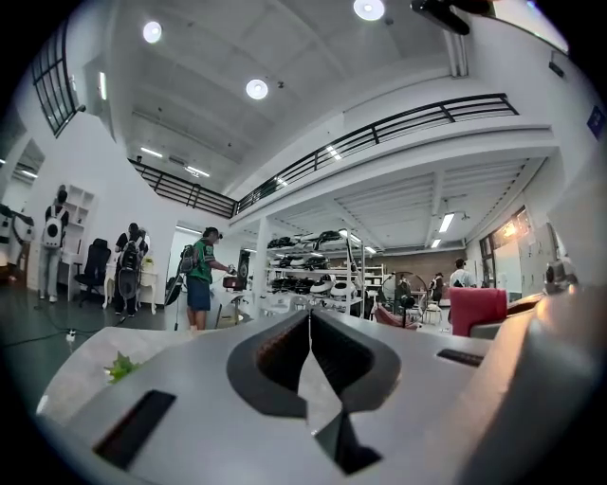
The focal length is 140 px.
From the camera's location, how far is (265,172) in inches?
196.11

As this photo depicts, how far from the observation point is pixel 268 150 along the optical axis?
14.118 feet

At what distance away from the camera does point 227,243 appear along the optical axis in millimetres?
4972

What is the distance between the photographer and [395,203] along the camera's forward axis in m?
2.727

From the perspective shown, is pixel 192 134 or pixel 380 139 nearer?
pixel 380 139

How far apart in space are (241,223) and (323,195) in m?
3.109

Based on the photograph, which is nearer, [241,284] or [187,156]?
[241,284]

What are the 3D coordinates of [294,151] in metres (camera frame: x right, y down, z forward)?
(-0.403, -2.870, 4.106)

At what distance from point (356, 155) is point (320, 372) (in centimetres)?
233.6

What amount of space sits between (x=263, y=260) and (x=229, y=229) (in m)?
2.702

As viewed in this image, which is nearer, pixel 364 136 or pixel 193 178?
pixel 364 136

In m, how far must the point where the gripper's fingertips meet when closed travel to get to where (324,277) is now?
2.353

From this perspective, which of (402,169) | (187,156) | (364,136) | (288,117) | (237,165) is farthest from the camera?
(237,165)

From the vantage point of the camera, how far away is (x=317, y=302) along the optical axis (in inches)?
77.51

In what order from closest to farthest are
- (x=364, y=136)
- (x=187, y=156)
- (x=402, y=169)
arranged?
(x=402, y=169), (x=364, y=136), (x=187, y=156)

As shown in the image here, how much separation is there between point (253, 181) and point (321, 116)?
11.378 feet

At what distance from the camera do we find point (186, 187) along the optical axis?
3.809 meters

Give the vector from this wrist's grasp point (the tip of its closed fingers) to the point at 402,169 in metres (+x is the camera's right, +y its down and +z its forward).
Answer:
(1.177, -0.949, 1.364)

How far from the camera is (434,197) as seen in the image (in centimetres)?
215.0

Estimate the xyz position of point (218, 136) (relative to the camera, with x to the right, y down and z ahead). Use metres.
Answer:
(-3.242, -3.827, 4.054)

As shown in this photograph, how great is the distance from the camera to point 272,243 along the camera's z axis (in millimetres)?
3076

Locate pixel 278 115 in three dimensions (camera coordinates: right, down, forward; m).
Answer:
(-0.884, -3.880, 3.508)

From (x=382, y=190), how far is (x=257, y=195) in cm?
352.5

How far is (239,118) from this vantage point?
3548 millimetres

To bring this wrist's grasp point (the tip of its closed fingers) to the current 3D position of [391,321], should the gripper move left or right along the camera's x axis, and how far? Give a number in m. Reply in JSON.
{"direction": "right", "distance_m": 1.279}

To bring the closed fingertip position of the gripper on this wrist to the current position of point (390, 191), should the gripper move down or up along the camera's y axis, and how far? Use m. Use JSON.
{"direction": "up", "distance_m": 0.983}

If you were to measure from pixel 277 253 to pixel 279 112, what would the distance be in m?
4.186
